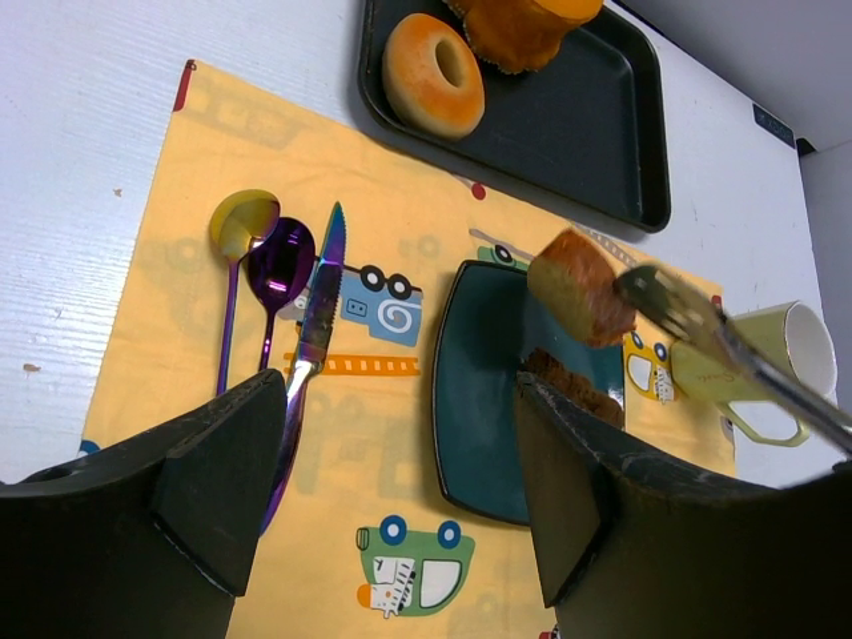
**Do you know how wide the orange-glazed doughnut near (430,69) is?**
8.2 centimetres

